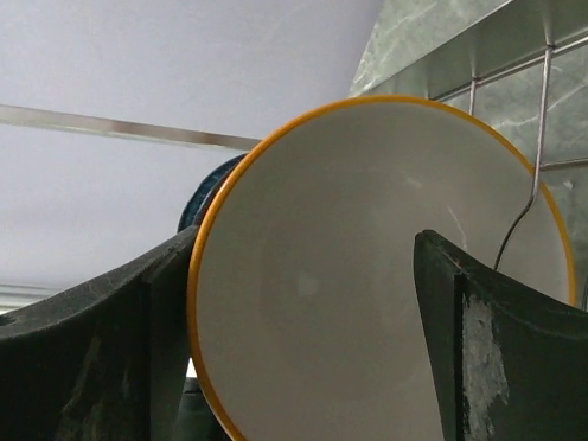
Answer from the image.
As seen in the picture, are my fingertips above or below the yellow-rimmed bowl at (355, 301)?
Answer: above
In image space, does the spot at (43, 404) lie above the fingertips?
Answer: no
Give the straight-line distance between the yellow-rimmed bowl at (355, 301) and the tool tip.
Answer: 24 mm
